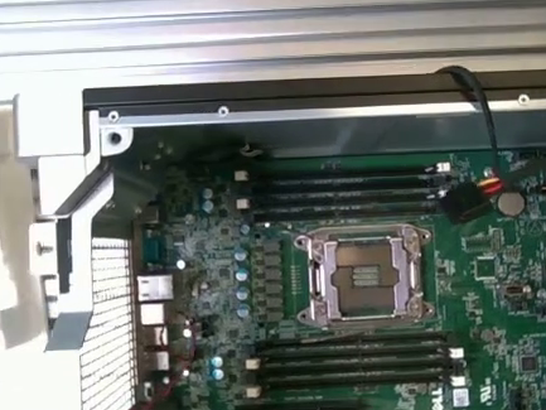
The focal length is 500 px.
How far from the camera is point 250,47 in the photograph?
41.1 centimetres

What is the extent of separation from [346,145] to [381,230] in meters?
0.07

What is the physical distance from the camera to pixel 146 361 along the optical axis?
35.4cm

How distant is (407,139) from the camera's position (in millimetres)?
330

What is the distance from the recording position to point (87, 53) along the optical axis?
418 mm

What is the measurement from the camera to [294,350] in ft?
1.20

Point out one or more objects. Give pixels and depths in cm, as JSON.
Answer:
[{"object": "case", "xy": [110, 317], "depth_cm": 30.1}, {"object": "big silver table", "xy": [305, 3], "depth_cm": 41.2}, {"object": "white holder", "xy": [25, 256], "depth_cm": 39.9}, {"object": "ram", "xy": [343, 377], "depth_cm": 36.2}]

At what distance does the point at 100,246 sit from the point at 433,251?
0.768 ft

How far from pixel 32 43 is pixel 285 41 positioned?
0.675 ft

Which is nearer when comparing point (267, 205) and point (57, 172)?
point (57, 172)

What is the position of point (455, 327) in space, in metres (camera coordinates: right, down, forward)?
(0.138, 0.092, 0.362)

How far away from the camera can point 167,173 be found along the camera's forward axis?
386mm

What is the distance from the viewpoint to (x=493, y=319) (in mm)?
360

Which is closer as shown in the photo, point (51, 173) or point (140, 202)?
point (51, 173)

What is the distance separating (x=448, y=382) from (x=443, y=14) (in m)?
0.29

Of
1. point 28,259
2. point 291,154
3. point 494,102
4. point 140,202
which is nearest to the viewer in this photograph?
point 494,102

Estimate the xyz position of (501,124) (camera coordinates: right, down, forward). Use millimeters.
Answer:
(123, -43, 261)

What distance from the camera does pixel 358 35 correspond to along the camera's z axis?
40.8 cm
